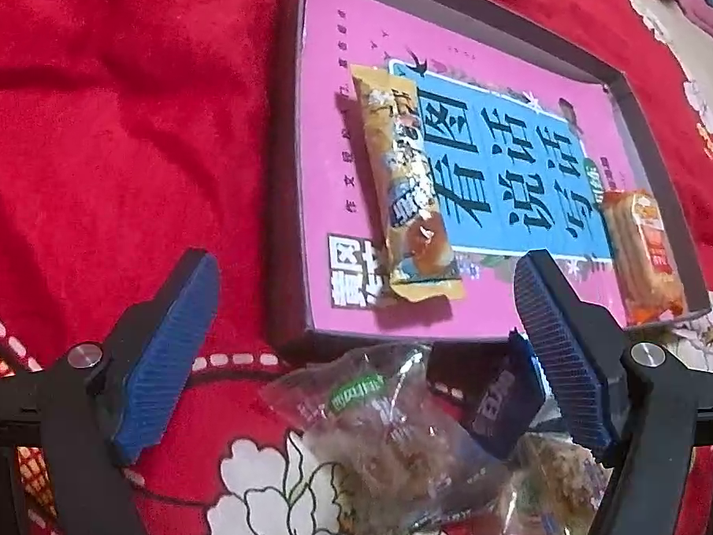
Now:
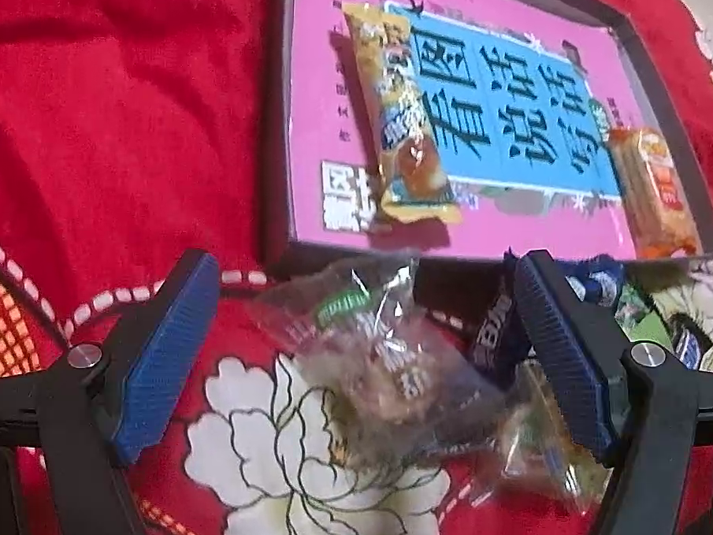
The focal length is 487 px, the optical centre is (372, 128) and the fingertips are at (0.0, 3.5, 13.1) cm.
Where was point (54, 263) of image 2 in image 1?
[55, 341]
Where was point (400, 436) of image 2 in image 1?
[408, 509]
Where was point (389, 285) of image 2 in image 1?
[402, 371]
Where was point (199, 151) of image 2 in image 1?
[204, 224]
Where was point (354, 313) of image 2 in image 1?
[369, 400]
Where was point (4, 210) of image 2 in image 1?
[1, 283]
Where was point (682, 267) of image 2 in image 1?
[668, 328]
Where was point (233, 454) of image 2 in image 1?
[249, 532]
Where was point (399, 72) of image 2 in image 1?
[409, 144]
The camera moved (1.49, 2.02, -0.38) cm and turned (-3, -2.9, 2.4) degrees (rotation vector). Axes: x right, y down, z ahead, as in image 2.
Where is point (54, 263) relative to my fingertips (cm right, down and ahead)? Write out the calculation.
Same point in image 1: (55, 341)
Lens distortion: too large to triangulate
Depth by eye ≈ 12.2 cm
Right of the camera ≈ -9.7 cm
Down from the camera ≈ 4.1 cm
Offset = (right, down, depth) - fingertips = (-9.7, 4.1, 12.2) - (0.0, 3.5, 13.1) = (-9.7, 0.6, -0.9) cm
Between the fingers? no
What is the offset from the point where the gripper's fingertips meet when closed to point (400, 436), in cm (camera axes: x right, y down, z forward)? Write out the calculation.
Same point in image 1: (408, 509)
Lens distortion: too large to triangulate
Depth by eye ≈ 13.4 cm
Right of the camera ≈ 0.9 cm
Down from the camera ≈ 9.9 cm
Offset = (right, down, depth) - fingertips = (0.9, 9.9, 13.4) - (0.0, 3.5, 13.1) = (0.9, 6.4, 0.3) cm
Between the fingers? no
